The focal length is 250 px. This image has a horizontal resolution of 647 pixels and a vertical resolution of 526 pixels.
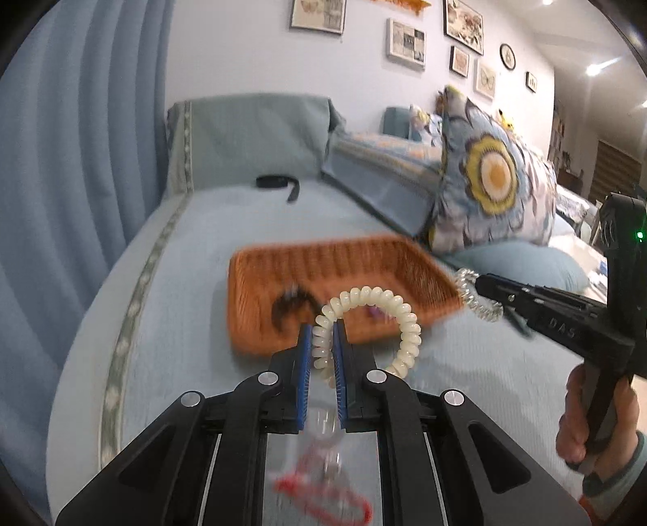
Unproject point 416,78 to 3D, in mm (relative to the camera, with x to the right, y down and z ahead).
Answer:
(604, -1208, 1221)

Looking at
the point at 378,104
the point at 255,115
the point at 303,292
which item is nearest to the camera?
the point at 303,292

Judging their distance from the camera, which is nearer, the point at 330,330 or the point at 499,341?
the point at 330,330

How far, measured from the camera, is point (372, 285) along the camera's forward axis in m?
0.390

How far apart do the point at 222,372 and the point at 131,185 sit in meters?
0.751

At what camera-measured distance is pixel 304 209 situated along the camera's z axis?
0.738 m

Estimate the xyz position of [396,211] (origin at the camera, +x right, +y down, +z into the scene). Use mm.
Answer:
(203, -145, 670)

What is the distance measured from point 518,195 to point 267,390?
2.119 ft

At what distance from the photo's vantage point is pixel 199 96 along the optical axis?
94.0 cm

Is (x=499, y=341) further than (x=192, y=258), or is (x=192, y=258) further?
(x=192, y=258)

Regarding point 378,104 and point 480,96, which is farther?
point 480,96

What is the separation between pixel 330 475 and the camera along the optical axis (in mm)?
160

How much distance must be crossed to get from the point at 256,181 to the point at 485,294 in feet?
3.275

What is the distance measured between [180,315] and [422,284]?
0.364 m

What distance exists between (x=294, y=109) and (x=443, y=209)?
907 millimetres

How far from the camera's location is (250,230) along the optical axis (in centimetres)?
57.9

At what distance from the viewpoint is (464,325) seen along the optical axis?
33.8 centimetres

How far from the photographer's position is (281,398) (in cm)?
7.4

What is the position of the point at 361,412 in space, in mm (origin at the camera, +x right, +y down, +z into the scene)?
(12, 46, 67)

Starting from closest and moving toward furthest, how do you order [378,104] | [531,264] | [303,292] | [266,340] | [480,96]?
[266,340]
[303,292]
[531,264]
[378,104]
[480,96]

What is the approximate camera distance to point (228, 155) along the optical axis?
39.12 inches

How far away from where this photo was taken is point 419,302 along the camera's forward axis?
353 mm

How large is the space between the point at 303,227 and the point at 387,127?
1.099m
